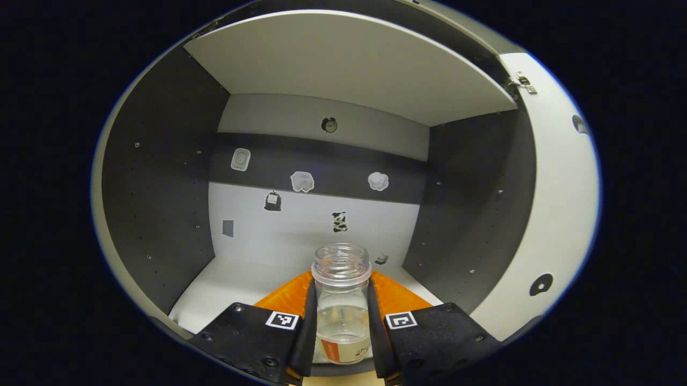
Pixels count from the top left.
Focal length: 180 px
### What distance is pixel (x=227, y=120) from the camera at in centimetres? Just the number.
26.5

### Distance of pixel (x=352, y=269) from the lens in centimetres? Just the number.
11.6

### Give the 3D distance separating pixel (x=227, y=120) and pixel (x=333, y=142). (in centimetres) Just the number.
23.6

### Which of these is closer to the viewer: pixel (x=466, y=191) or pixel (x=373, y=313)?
pixel (x=373, y=313)

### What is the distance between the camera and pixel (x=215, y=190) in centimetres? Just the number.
28.7

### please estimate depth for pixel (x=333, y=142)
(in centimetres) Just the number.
31.9

